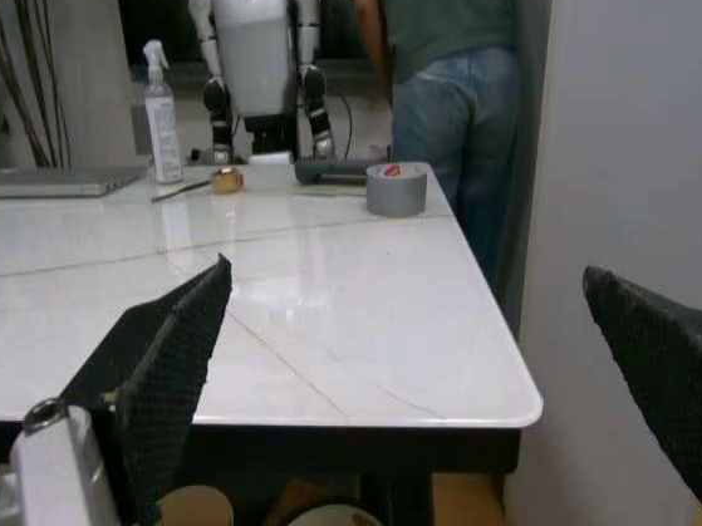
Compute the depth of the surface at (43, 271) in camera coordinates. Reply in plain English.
The surface at (43, 271) has a depth from the camera of 53.0 cm.
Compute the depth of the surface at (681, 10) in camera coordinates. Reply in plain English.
The surface at (681, 10) has a depth from the camera of 62.3 cm.
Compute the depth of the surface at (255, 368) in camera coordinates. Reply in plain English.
The surface at (255, 368) has a depth from the camera of 34.7 cm.
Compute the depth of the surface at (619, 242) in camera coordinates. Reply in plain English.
The surface at (619, 242) has a depth from the camera of 76.0 cm.
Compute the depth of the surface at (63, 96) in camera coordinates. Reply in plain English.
The surface at (63, 96) has a depth from the camera of 273.1 cm.
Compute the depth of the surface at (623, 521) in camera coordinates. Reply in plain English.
The surface at (623, 521) has a depth from the camera of 82.5 cm.
